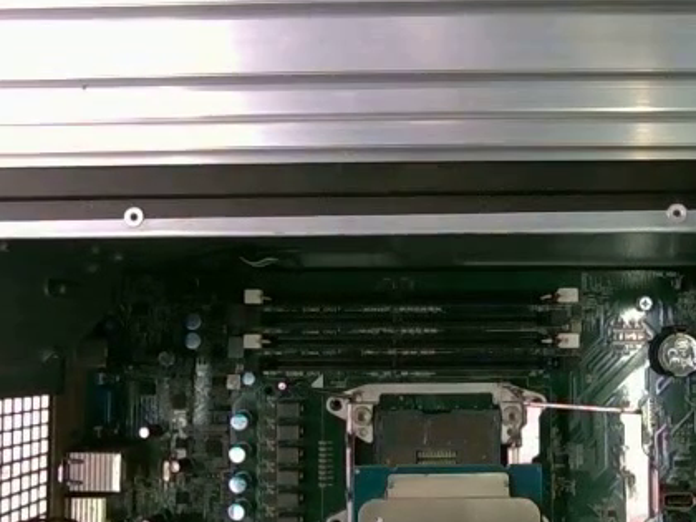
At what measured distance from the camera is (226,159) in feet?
1.162

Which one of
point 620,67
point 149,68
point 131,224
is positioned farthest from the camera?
point 149,68

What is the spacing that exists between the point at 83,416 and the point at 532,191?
23.8 cm

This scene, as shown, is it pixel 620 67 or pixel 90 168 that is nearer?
pixel 90 168

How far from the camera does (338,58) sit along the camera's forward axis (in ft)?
1.166

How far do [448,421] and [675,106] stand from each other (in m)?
0.204

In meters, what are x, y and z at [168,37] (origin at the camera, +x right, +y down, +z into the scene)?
(-0.095, -0.119, 0.367)

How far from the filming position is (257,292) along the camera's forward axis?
0.301m

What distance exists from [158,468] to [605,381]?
0.214 meters

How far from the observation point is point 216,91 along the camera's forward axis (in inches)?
14.18

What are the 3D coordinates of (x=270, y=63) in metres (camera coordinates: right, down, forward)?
(-0.040, -0.104, 0.359)

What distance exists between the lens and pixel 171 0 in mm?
370

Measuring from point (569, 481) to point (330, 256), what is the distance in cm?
15.4

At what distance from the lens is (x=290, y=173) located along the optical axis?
0.555 feet

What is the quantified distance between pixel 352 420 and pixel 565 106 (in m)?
0.195

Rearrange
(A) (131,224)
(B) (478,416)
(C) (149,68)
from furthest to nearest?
(C) (149,68)
(B) (478,416)
(A) (131,224)

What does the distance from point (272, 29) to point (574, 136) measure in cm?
17.0

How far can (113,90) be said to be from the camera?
1.202 feet

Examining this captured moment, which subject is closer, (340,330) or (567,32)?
(340,330)

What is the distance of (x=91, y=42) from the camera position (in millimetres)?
371

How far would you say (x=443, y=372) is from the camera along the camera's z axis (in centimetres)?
30.4

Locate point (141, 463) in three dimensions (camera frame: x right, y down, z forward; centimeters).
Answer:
(-9.6, 9.5, 31.1)

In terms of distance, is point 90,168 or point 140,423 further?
point 140,423
